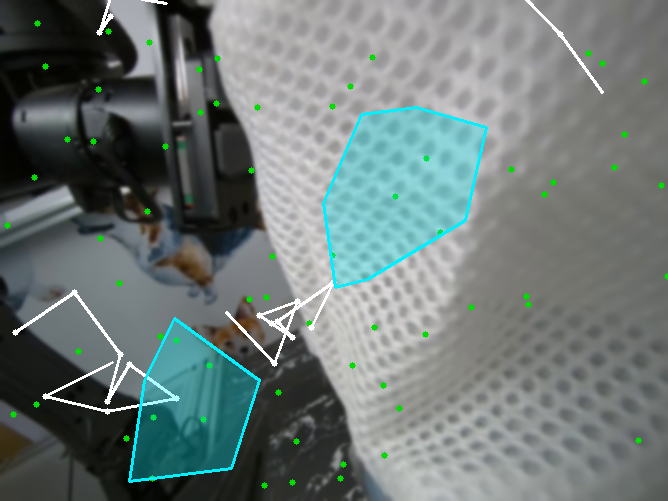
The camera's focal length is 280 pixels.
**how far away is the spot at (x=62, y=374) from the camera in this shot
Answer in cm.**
33.3 centimetres

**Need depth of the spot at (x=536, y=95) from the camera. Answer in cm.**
3.8 centimetres

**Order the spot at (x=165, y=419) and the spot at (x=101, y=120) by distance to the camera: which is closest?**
the spot at (x=101, y=120)

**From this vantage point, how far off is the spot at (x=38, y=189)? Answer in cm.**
18.5 centimetres

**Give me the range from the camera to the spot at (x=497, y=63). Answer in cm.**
3.9 centimetres

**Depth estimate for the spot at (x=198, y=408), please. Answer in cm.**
56.3 centimetres

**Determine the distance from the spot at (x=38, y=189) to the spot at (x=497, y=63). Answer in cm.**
25.9 centimetres

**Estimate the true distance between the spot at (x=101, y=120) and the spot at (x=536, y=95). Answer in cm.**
18.4 centimetres

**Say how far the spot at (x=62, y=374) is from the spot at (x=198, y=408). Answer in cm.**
28.4 centimetres

